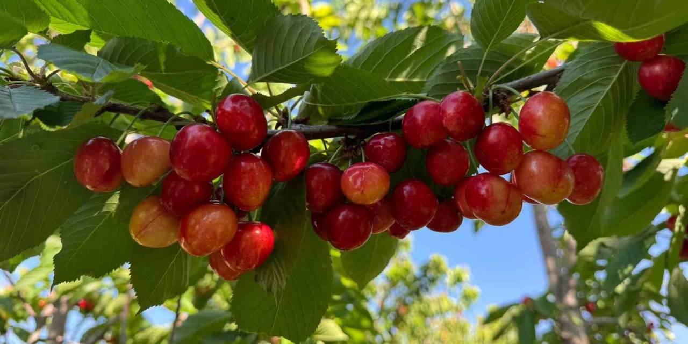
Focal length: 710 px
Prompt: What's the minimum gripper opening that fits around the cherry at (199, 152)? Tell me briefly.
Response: I'd estimate 21 mm.

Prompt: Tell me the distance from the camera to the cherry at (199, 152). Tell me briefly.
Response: Somewhere near 240 mm.

